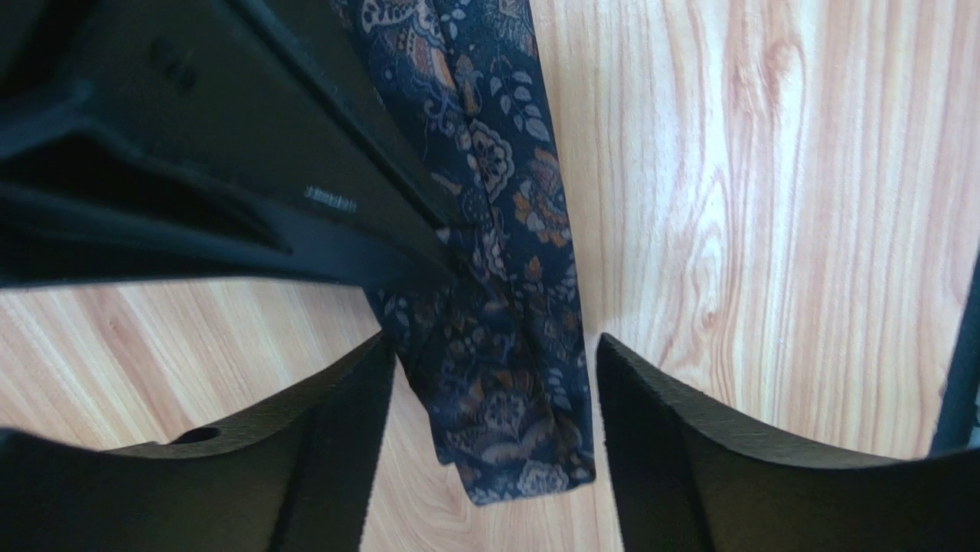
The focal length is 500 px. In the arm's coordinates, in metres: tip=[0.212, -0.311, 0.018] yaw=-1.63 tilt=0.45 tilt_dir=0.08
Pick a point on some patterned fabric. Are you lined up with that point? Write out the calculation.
Patterned fabric: pixel (485, 334)
Going straight down, the gripper lands at: (494, 344)
Gap right in the image ≈ -0.003 m
Gap up in the image ≈ 0.010 m
Image right, in the arm's axes = (cos(yaw), sin(yaw)) = (cos(-1.63), sin(-1.63)) = (-0.059, -0.998)
Image up, in the arm's axes = (-sin(yaw), cos(yaw)) = (0.998, -0.059)
Move = gap right × image right + gap up × image up = -0.003 × (-0.059, -0.998) + 0.010 × (0.998, -0.059) = (0.010, 0.002) m
New position = tip + move = (0.212, -0.311) + (0.010, 0.002) = (0.222, -0.309) m
Length of the move = √(0.010² + 0.002²) = 0.010 m
Lined up (within 0.02 m)? 0.010 < 0.02, so yes
